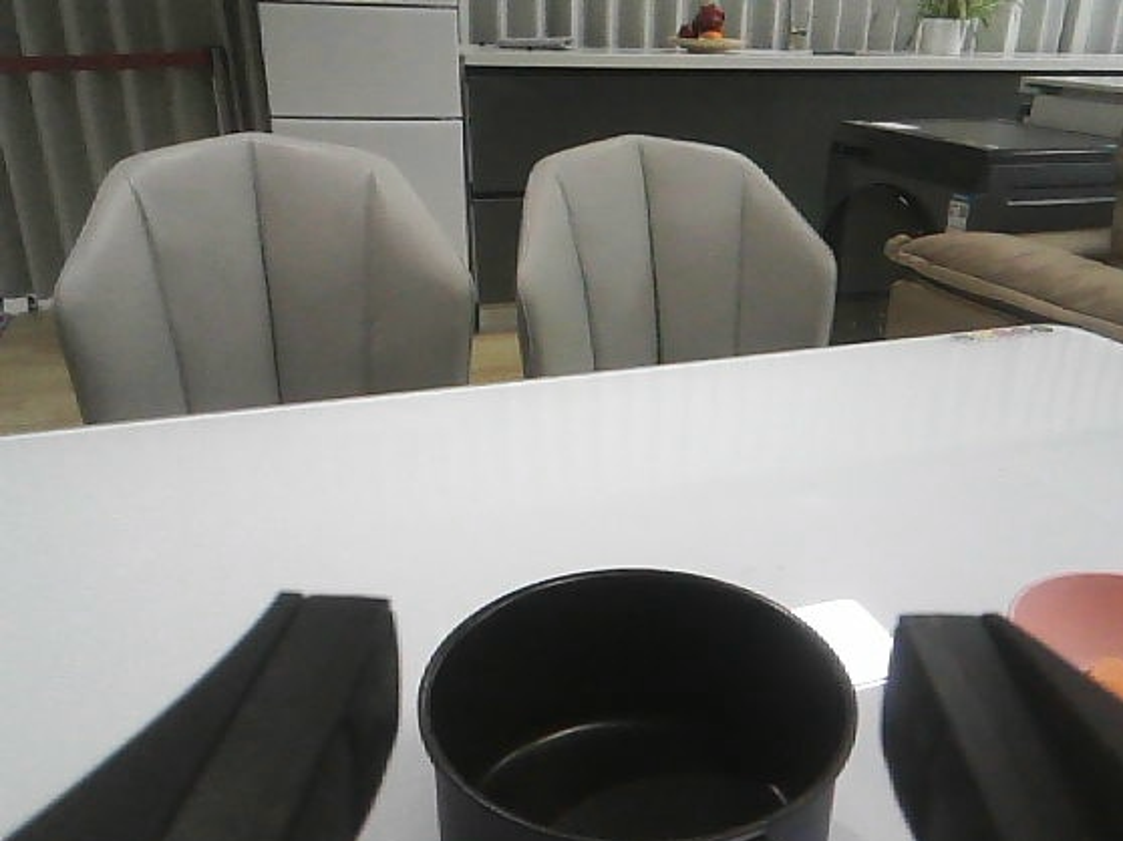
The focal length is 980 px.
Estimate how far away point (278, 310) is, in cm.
123.8
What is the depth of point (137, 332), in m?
1.12
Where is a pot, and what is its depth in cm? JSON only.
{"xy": [636, 733], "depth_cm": 47.8}
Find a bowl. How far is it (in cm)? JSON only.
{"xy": [1089, 614], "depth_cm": 52.5}
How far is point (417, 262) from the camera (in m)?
1.22
